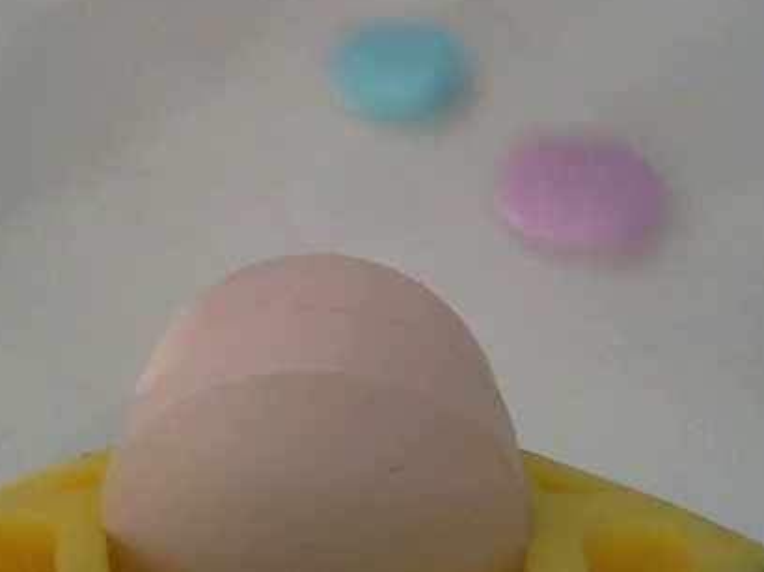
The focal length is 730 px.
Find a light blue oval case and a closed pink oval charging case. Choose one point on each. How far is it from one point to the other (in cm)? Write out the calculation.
Light blue oval case: at (399, 69), depth ~ 31.6 cm
Closed pink oval charging case: at (315, 449), depth ~ 6.2 cm
Offset in the image plane ~ 9.4 cm
Depth offset = 31.6 - 6.2 = 25.4 cm
Distance = sqrt(offset in the image plane**2 + depth offset**2) = sqrt(9.4**2 + 25.4**2) = 27.1 cm
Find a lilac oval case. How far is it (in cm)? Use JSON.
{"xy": [580, 192], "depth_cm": 27.2}
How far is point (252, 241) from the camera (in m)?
0.334
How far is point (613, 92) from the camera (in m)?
0.309
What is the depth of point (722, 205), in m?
0.279
